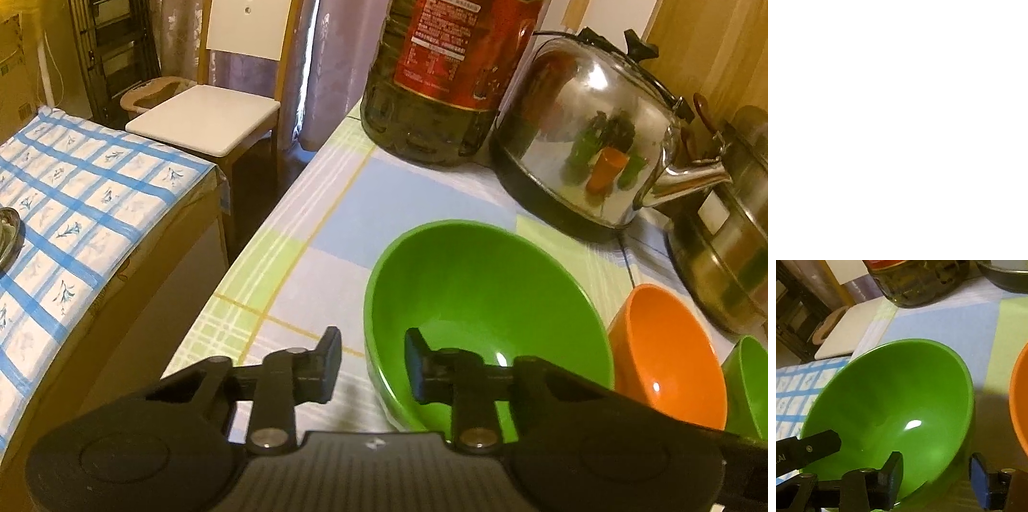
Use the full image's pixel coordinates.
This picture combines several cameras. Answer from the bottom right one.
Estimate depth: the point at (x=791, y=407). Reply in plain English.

The estimated depth of the point at (x=791, y=407) from the camera is 1.029 metres.

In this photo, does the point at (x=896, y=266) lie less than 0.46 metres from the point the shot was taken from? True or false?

True

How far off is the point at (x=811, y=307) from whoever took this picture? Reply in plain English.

From the lens, the point at (x=811, y=307) is about 2.127 metres away.

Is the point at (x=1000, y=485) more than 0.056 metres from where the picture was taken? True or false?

True

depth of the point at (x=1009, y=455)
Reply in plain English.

Measured from the camera, the point at (x=1009, y=455) is 0.208 metres away.

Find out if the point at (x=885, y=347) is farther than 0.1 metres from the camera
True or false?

True

